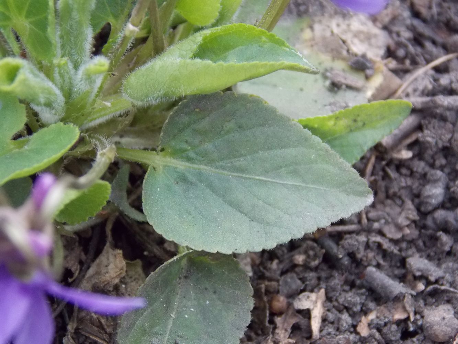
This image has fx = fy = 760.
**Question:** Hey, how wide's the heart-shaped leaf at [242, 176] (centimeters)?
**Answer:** 3.1 centimeters.

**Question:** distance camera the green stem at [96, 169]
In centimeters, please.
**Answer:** 12.5 centimeters.

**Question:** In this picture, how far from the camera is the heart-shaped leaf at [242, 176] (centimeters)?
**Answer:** 15.2 centimeters.

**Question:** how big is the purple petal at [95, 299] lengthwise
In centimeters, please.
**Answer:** 1.4 centimeters.

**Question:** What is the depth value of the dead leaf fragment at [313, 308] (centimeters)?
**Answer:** 16.6 centimeters.

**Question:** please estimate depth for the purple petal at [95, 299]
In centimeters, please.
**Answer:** 10.5 centimeters.

